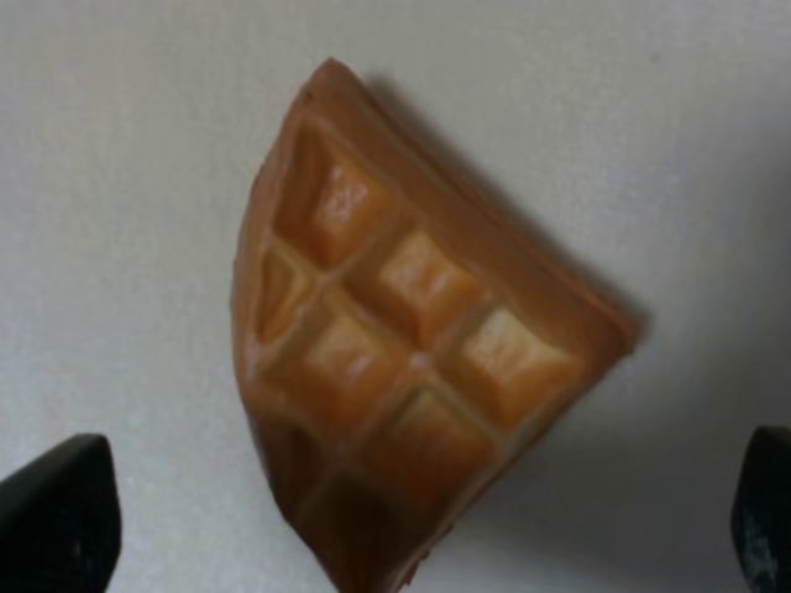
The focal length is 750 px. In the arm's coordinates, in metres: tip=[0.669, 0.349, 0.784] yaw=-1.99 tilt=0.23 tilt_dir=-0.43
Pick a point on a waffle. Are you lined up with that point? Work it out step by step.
Waffle: pixel (413, 340)
Going straight down, the gripper lands at: (419, 435)
Error right in the picture ≈ -0.002 m
Error up in the picture ≈ 0.019 m
Picture right, in the arm's axes = (cos(yaw), sin(yaw)) = (cos(-1.99), sin(-1.99)) = (-0.407, -0.913)
Picture up, in the arm's axes = (-sin(yaw), cos(yaw)) = (0.913, -0.407)
Move = error right × picture right + error up × picture up = -0.002 × (-0.407, -0.913) + 0.019 × (0.913, -0.407) = (0.018, -0.006) m
New position = tip + move = (0.669, 0.349) + (0.018, -0.006) = (0.687, 0.343) m
Length of the move = √(0.018² + (-0.006)²) = 0.019 m
Lined up (within 0.02 m)? 0.019 < 0.02, so yes
